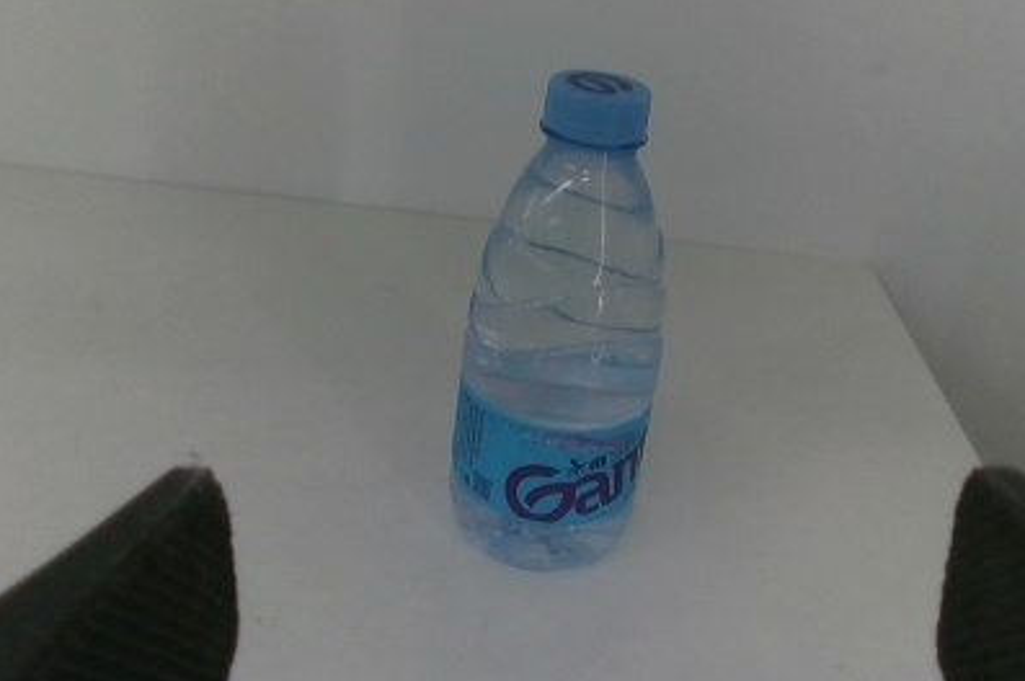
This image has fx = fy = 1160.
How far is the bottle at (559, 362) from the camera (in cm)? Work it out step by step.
True size: about 16.4 cm
Endpoints: (532, 569), (599, 73)
Apparent size = sqrt((599 - 532)^2 + (569 - 73)^2) = 501 px
Depth = focal length * true size / apparent size = 1160 * 16.4 / 501 = 38.0 cm
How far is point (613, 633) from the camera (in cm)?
37.3
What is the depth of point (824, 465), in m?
0.477
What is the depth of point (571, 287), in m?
0.350
